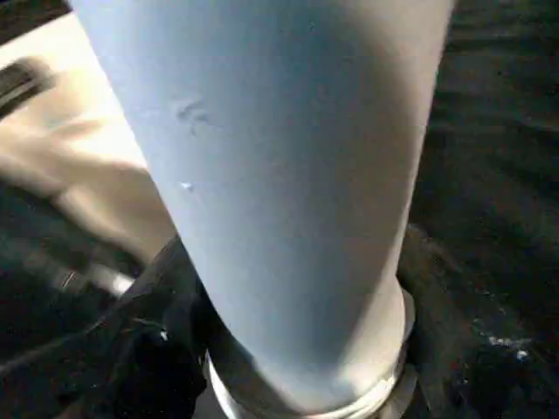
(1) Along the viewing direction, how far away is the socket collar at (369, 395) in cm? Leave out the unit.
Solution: 8.1
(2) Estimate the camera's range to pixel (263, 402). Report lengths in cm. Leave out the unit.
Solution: 8.1
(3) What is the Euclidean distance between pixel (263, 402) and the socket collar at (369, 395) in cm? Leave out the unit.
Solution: 2.5
